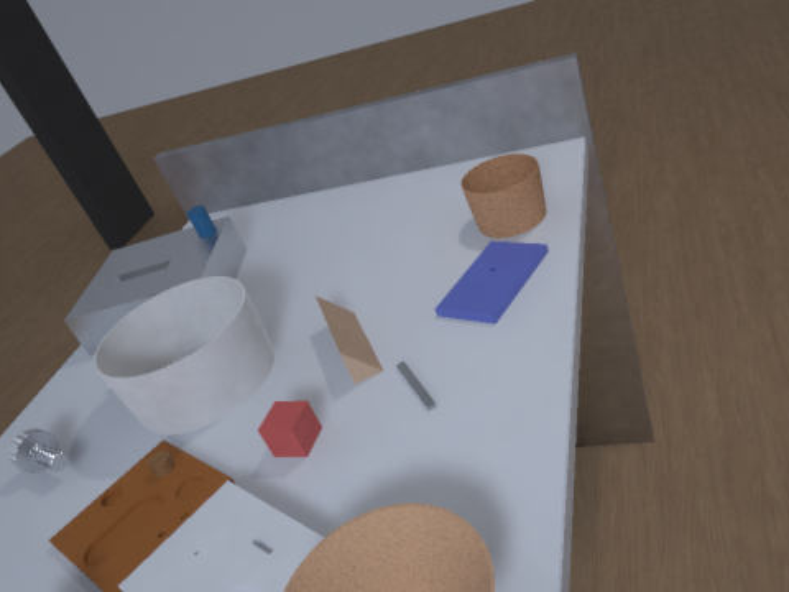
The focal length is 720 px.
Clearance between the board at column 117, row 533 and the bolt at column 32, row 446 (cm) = 7.8
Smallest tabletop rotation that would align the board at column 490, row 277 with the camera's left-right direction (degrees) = 55
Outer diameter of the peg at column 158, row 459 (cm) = 2.2
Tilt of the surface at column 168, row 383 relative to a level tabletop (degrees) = 88
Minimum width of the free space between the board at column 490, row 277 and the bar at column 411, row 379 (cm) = 8.1
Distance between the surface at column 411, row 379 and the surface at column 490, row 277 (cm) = 17.1
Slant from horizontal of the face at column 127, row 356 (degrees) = 87
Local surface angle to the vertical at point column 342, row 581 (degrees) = 40
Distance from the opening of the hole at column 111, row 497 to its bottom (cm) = 0.7
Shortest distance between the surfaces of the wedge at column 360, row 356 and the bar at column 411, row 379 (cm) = 1.6
